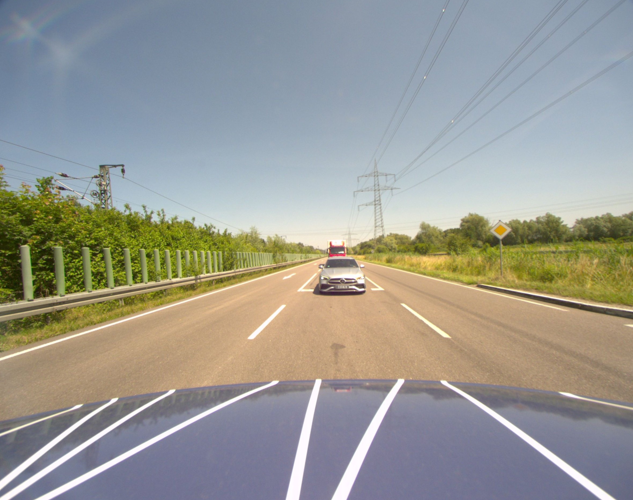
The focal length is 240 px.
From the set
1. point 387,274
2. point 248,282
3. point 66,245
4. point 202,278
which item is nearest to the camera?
point 66,245

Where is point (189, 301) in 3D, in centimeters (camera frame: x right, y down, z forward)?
(-495, 200, 945)

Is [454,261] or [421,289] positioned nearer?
[421,289]

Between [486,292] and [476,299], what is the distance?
5.63 feet

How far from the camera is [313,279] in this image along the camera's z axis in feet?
52.7

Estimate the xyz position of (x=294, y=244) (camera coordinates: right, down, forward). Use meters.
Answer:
(-5.79, -1.45, 62.59)

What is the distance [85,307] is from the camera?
20.7ft

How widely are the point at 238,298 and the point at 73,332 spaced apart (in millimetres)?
4833

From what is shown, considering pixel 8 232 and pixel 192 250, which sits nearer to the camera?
pixel 8 232

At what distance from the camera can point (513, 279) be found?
1137 cm

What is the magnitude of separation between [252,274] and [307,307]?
41.8 feet

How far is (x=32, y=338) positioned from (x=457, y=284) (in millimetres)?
14918

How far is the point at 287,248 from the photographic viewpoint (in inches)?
1944

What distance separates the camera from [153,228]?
46.3 ft

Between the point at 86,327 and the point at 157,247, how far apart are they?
8296 mm

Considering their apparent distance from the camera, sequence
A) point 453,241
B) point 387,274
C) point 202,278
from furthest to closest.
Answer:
1. point 453,241
2. point 387,274
3. point 202,278

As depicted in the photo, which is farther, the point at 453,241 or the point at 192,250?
the point at 453,241

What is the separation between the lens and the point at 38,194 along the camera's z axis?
910 centimetres

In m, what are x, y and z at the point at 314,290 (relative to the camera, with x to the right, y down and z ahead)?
(-0.10, 1.91, 11.46)

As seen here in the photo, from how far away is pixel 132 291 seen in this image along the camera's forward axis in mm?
7682

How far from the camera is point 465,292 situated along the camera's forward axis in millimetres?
9777

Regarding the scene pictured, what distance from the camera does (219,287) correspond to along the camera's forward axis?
12922 millimetres

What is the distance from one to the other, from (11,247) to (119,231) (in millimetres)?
3829
